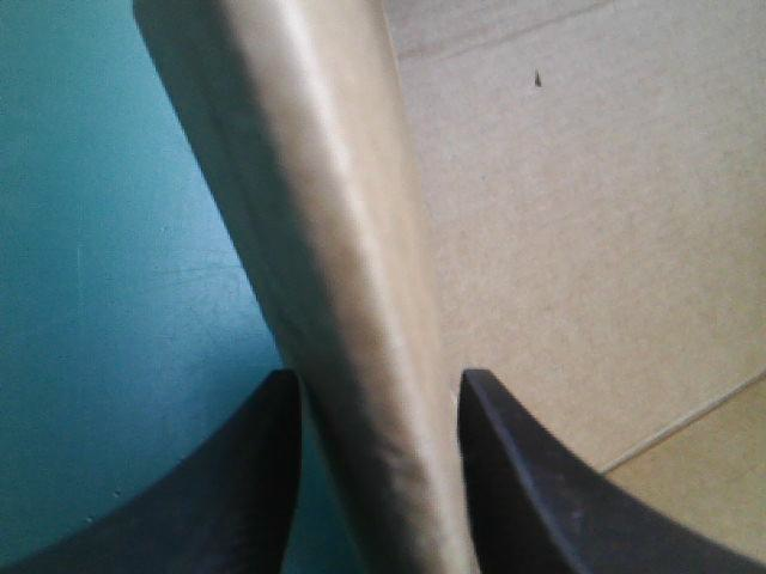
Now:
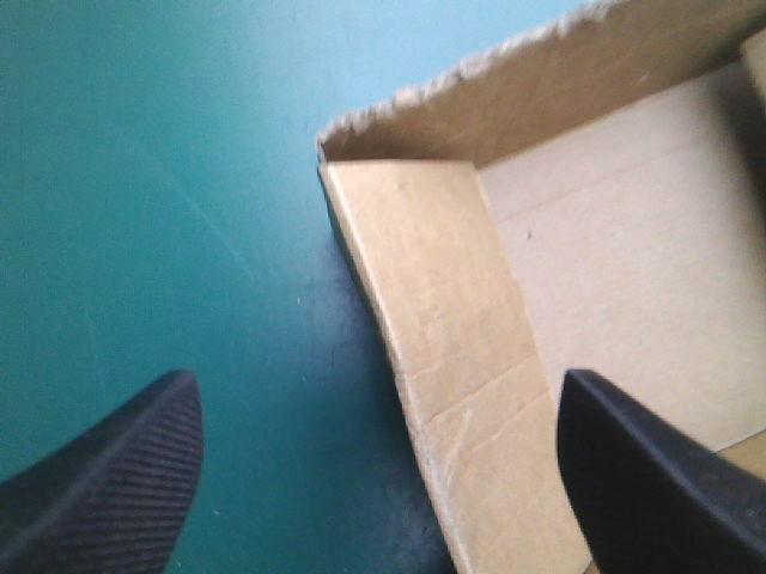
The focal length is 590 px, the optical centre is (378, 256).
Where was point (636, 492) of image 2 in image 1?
on the gripper
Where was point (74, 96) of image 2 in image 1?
[103, 54]
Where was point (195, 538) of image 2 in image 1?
hidden
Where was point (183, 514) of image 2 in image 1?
on the gripper
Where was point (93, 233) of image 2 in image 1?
[98, 178]
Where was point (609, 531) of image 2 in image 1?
on the gripper
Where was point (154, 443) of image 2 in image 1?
on the gripper
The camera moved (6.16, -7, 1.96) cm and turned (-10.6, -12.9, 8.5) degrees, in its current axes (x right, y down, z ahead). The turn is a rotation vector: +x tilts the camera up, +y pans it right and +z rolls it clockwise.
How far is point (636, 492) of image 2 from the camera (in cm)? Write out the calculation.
Match in image 1: it moves with the camera, so can't triangulate
Depth by eye: about 8.9 cm
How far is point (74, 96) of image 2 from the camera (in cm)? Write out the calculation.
Match in image 1: (103, 54)
Lens distortion: small
Without the rotation = (103, 54) rotated by (10.6, 12.9, -8.5) degrees = (204, -20)
Parallax in x = 204 - 74 = 130 px
Pixels from centre = 204 - 378 = -174 px
Depth = (focal length * move right - pixels from centre * move ahead) / parallax = (590 * 6.16 - (-174) * 1.96) / 130 = (3634.4 - (-341.04)) / 130 = 3975.44 / 130 = 30.6 cm
